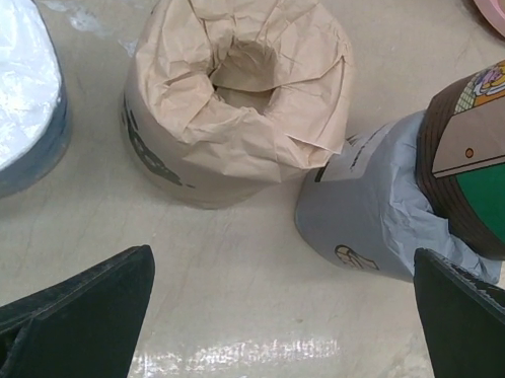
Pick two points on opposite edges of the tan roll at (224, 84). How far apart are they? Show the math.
True span: about 9.9 cm
Endpoints: (130, 70), (349, 103)
Apparent span = sqrt((349 - 130)^2 + (103 - 70)^2) = 221 px
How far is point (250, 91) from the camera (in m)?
0.23
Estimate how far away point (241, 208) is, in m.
0.32
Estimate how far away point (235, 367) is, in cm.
31.2
